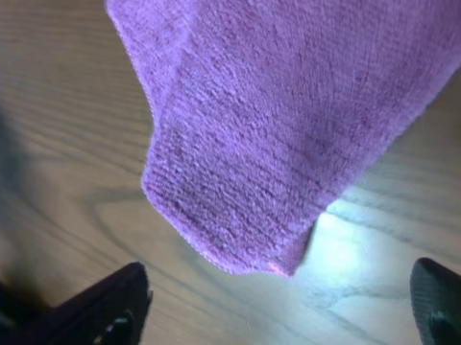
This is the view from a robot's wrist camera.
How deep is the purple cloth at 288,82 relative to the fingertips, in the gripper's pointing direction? Roughly 6.0 cm.
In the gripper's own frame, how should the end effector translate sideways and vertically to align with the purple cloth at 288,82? Right: 0.6 cm, then up: 5.1 cm.
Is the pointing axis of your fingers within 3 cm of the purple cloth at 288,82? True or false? False
